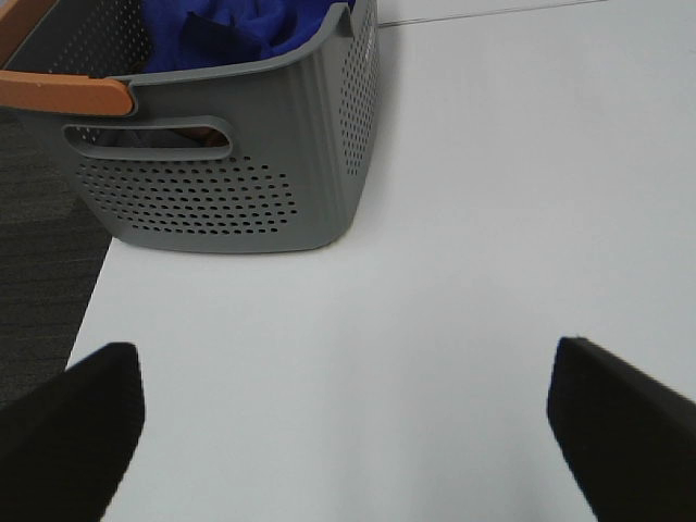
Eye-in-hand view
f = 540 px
1. Does the grey perforated basket seen at <218, 185> appear on the left or right relative to the tool tip? Return JSON.
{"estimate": "left"}
2. Does the orange handle seen at <65, 94> appear on the left or right relative to the tool tip? Return JSON.
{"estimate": "left"}
3. How far must I push the gripper forward so the fingertips line up with the grey perforated basket seen at <218, 185>, in inches? Return JSON.
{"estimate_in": 11.4}
4. Checking: how far is the orange handle seen at <65, 94> from my camera right now, in inches? Return JSON.
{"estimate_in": 13.1}
